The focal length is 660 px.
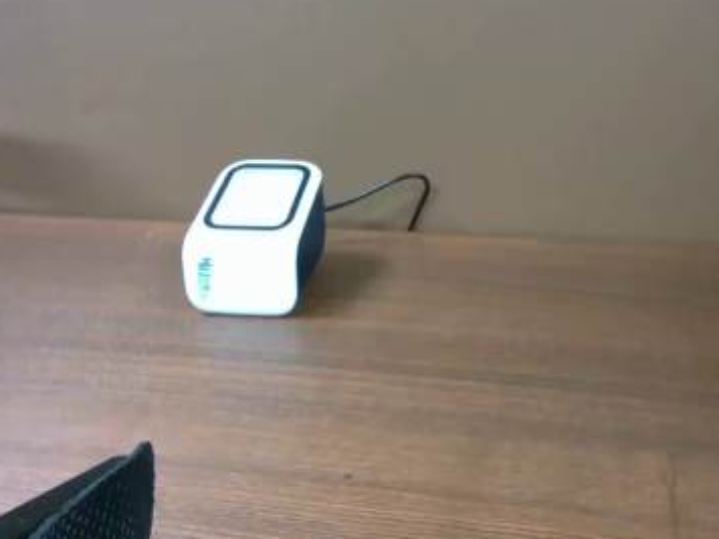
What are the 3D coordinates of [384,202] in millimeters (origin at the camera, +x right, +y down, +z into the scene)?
(27, -65, 639)

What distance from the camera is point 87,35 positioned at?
64.3 cm

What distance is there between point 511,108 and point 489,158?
51 mm

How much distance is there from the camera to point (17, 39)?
0.665 meters

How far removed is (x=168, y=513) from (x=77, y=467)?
7.1cm

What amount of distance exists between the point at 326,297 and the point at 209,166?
220 millimetres

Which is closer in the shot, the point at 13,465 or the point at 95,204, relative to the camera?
the point at 13,465

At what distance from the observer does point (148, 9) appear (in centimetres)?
61.5

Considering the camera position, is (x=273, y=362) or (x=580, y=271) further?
(x=580, y=271)

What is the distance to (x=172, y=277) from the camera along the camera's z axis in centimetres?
59.5

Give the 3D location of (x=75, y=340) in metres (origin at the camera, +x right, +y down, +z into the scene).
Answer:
(-0.202, 0.051, 0.514)

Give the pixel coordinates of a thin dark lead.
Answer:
(423, 202)

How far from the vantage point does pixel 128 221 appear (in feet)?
2.353

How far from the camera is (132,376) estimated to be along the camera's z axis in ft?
1.523

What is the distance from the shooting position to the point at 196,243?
51.4cm

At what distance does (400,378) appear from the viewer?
0.434 metres

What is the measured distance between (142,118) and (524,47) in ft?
1.220

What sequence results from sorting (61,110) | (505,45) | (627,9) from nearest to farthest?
(627,9) → (505,45) → (61,110)
